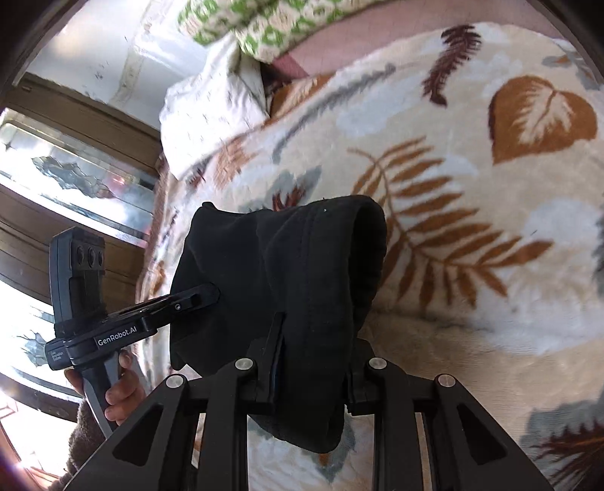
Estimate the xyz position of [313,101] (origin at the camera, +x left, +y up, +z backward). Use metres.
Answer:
(-0.008, 0.261, -0.317)

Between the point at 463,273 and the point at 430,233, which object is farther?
the point at 430,233

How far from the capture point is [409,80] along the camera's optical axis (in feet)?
0.649

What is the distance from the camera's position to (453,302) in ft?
0.403

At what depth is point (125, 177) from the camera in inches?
32.58

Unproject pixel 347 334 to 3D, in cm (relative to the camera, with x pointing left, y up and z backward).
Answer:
(-1.5, -2.9, -8.6)

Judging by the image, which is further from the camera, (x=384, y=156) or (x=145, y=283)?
(x=145, y=283)

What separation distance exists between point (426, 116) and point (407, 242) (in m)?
0.134

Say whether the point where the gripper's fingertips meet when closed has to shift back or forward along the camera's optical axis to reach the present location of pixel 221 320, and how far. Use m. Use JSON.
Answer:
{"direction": "forward", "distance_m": 0.061}

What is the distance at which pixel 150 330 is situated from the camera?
13.0cm

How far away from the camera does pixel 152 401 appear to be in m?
0.053

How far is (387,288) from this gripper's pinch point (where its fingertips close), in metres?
0.063

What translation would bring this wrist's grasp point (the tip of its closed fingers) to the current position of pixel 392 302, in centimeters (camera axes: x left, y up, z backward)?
(-5.6, 0.7, -2.1)

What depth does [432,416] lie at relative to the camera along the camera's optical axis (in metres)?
0.058

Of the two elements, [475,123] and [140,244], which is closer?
[475,123]

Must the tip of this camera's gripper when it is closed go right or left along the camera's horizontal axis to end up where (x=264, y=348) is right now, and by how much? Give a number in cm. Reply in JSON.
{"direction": "left", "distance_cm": 2.0}

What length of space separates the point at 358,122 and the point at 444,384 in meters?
0.262

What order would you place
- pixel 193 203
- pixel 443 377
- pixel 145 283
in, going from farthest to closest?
pixel 145 283 > pixel 193 203 > pixel 443 377

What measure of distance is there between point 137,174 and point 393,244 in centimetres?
123.5

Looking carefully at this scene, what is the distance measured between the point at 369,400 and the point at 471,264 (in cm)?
11.0

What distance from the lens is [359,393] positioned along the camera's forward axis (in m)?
0.068

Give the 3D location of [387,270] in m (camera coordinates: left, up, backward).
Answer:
(-0.057, -0.007, -0.160)

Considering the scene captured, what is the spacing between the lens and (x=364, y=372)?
77 millimetres

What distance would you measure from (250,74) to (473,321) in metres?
0.526

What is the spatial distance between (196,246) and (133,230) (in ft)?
3.379

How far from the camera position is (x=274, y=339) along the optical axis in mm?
95

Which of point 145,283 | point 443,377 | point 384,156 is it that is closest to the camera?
point 443,377
